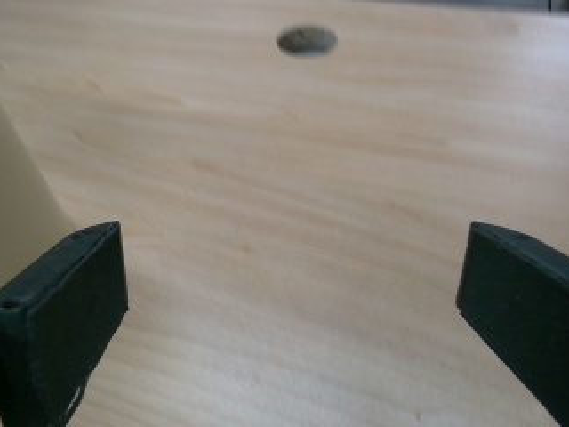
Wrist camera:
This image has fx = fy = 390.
- From where the camera is, is the spot at (160, 209) the more distant one compared to the spot at (448, 385)?
- Yes.
- What's the depth of the spot at (546, 271) in this frame?
- 7.4 cm.
- Determine the distance from the spot at (88, 20) to the spot at (219, 209).
- 27.6 cm.
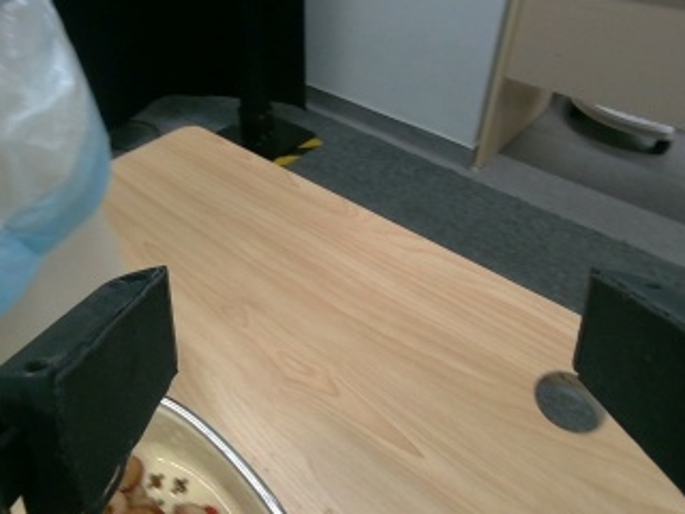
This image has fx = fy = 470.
- From where the camera is, is the spot at (144, 183) the more distant one compared to the spot at (75, 335)?
- Yes.
- What's the depth of the spot at (469, 33) in this frame?
- 132.1 cm.
- Determine the distance from the spot at (367, 150) to the spot at (75, 335).
- 163.4 cm.
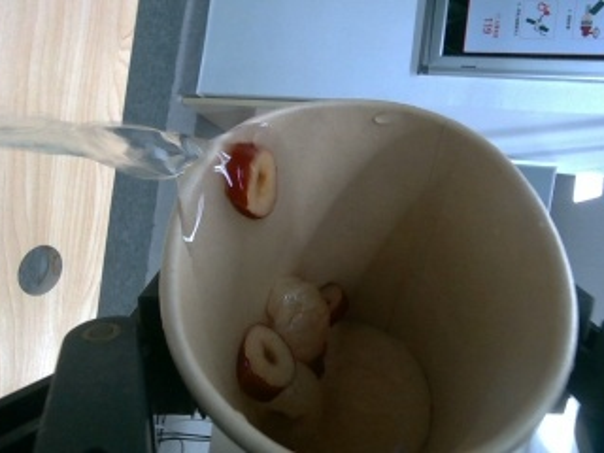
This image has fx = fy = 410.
- From where the camera is, is the spot at (452, 335) the more distant one compared to the spot at (251, 21)?
- No.
- What's the depth of the spot at (100, 225) in this frame?
- 47.0 cm.
- Determine the distance from the spot at (586, 174) to the spot at (36, 306).
- 212.8 cm.
